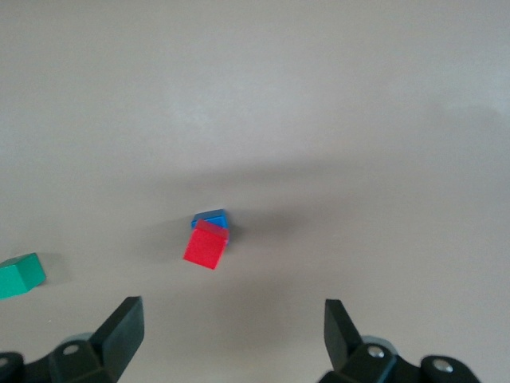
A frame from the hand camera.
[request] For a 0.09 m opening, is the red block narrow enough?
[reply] Yes
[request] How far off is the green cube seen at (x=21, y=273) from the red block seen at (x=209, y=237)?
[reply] 0.311 m
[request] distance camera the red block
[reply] 0.426 m
